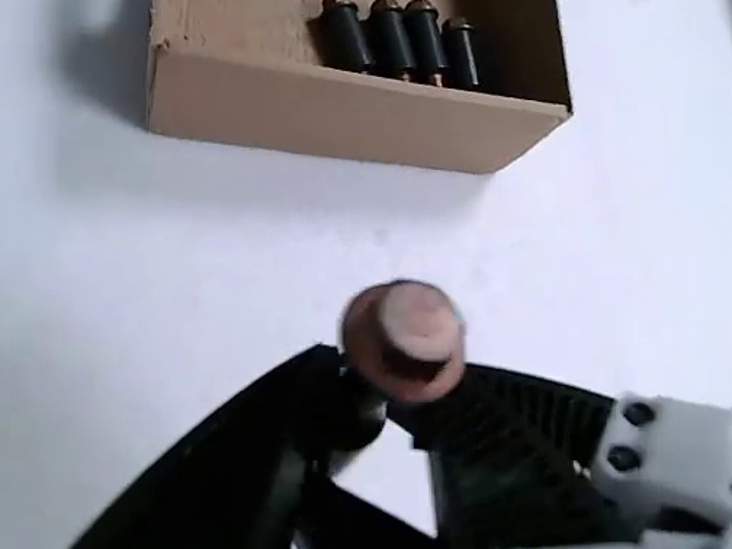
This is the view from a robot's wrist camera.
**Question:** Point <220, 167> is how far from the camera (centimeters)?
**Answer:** Its depth is about 31 cm.

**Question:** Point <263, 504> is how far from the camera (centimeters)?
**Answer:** Roughly 9 cm.

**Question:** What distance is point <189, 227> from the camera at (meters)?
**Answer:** Maybe 0.29 m.

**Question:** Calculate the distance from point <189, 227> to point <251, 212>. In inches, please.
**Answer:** I'd say 1 in.

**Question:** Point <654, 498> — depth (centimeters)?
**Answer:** I'd estimate 10 cm.

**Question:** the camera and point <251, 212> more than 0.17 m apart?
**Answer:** yes

